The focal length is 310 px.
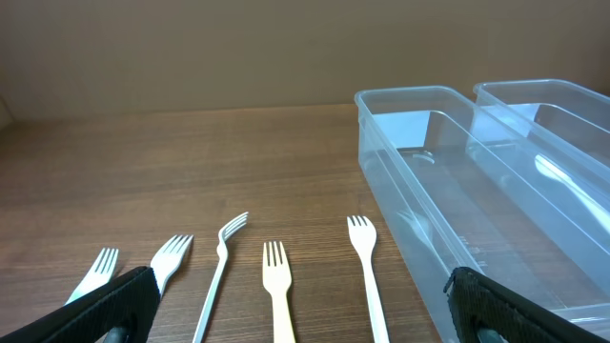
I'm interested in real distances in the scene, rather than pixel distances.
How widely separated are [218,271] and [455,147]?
337 mm

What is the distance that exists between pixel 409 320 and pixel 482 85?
0.319 metres

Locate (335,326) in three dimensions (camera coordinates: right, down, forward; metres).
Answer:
(0.025, 0.126, 0.252)

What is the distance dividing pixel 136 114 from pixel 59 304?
1.378ft

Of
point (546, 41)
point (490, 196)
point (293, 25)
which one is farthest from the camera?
point (546, 41)

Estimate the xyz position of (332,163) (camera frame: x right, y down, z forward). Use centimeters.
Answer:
(3.8, -1.3, 44.6)

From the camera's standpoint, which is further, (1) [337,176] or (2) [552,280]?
(1) [337,176]

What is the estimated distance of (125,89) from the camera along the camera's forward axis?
1.914 ft

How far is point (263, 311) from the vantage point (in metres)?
0.264

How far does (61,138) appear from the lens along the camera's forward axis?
0.536 m

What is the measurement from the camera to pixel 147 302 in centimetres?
9.0

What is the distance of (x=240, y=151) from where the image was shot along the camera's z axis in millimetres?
481

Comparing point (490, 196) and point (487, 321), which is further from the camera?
point (490, 196)

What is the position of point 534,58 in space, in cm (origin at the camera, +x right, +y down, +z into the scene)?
(44.2, -22.1, 59.2)

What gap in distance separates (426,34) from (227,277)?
0.527 metres

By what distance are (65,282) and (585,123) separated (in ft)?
2.013

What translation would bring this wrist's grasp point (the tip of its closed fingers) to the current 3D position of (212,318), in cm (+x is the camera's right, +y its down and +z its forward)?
(-7.8, 8.9, 16.4)

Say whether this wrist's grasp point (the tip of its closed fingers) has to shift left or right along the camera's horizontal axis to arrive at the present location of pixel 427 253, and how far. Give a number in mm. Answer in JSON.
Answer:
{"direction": "right", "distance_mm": 96}

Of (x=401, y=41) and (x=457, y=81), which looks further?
(x=457, y=81)

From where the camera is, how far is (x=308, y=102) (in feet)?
2.039

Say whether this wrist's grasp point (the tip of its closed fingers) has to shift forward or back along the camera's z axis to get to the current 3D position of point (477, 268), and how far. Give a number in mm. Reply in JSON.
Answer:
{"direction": "forward", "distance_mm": 76}

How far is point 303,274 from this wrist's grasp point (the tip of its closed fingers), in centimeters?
20.8

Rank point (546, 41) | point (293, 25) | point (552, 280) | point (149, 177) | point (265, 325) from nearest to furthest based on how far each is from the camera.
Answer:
point (265, 325)
point (552, 280)
point (149, 177)
point (293, 25)
point (546, 41)

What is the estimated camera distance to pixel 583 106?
387 mm

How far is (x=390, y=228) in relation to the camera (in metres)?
0.336

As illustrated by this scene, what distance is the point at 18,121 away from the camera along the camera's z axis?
59.7cm

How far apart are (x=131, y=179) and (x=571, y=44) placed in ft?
2.628
